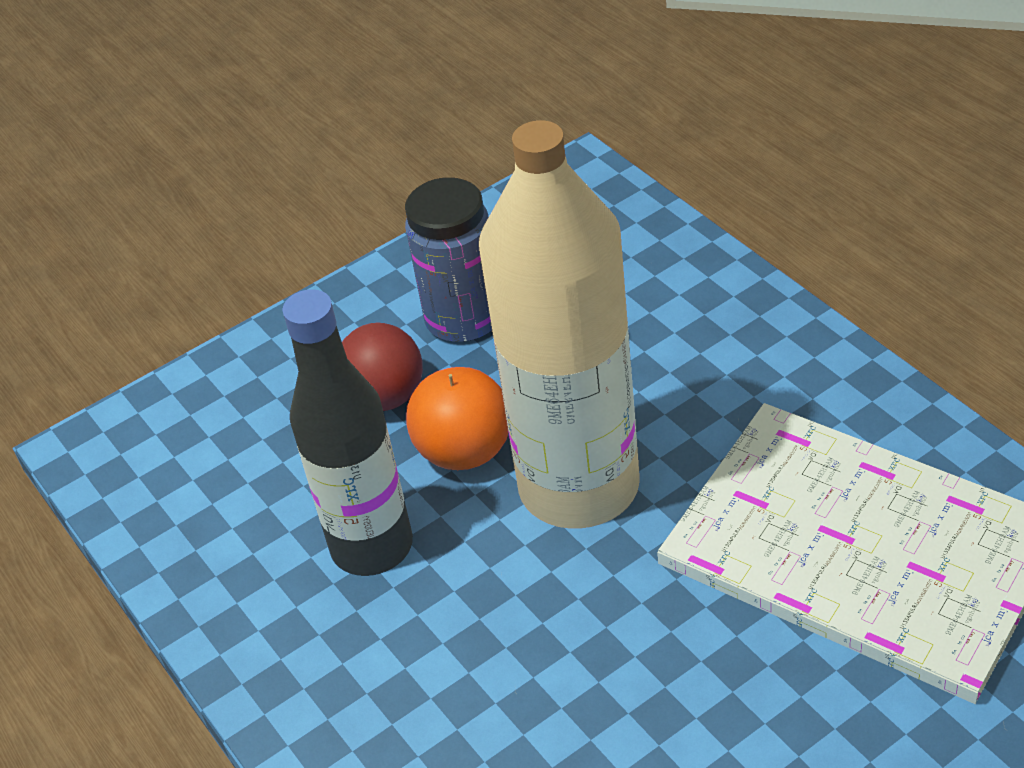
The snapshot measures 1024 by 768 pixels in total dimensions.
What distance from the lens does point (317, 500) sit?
109.1 cm

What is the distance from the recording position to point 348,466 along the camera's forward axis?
3.450 ft

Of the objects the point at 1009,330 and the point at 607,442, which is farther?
the point at 1009,330

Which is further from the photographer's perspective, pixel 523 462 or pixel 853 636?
pixel 523 462

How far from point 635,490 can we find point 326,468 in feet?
0.762

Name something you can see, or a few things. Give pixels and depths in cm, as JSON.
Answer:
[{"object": "ball", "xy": [386, 361], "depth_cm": 119.6}]

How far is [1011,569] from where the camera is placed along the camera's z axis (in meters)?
1.064

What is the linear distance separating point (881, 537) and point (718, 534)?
10.9cm

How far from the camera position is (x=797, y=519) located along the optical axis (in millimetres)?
1111

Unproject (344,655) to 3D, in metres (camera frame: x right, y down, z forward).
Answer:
(-0.112, 0.182, 1.090)

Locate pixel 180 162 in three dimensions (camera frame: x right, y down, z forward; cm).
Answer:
(-51.9, -34.7, 254.9)

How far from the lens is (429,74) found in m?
2.642

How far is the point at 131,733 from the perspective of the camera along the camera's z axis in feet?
5.993

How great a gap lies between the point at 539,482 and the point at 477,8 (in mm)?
1787

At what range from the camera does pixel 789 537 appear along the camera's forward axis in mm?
1101

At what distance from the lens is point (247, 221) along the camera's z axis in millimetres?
2431

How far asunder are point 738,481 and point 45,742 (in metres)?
1.027
